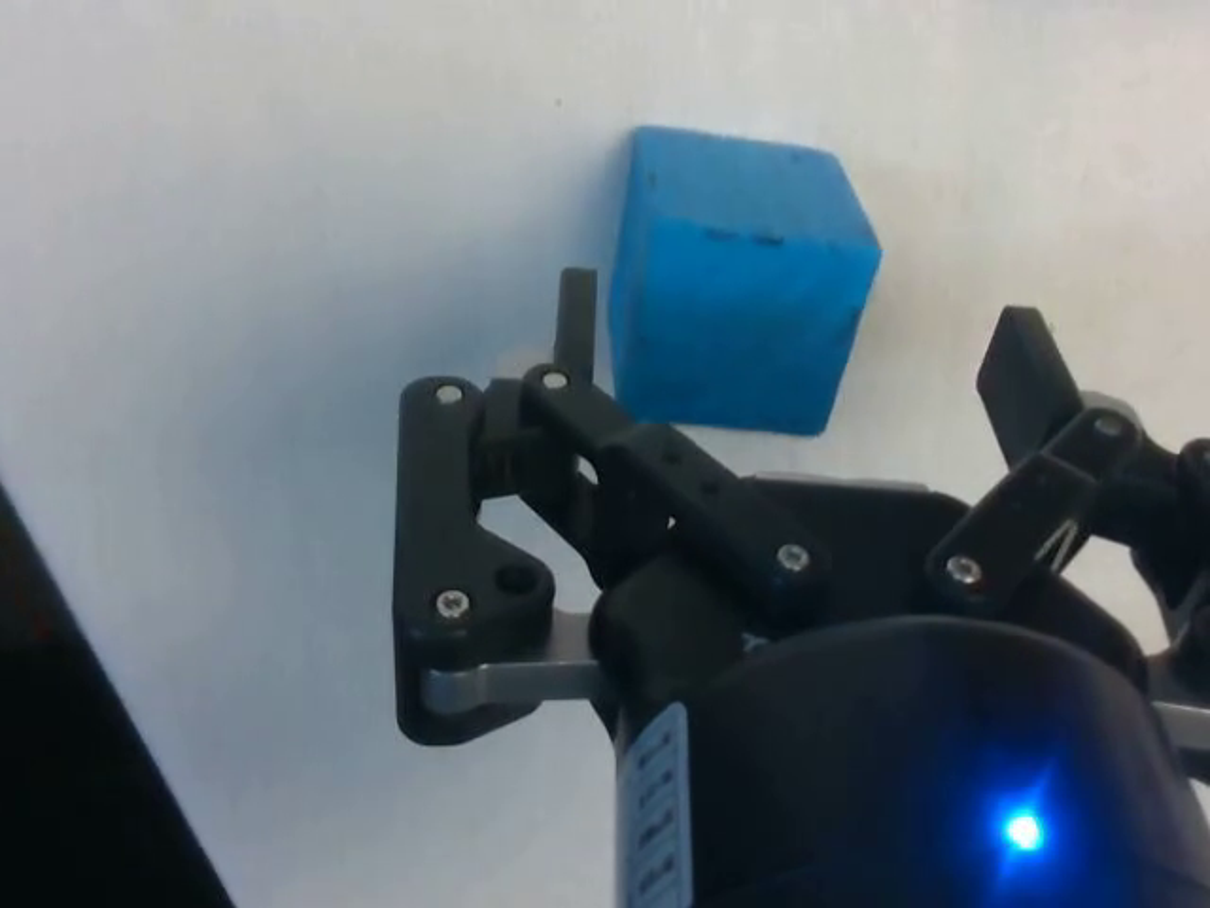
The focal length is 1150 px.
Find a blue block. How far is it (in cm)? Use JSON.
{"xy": [749, 254], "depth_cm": 23.2}
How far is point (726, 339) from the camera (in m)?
0.24
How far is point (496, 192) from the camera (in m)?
0.27
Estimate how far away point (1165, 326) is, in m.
0.31
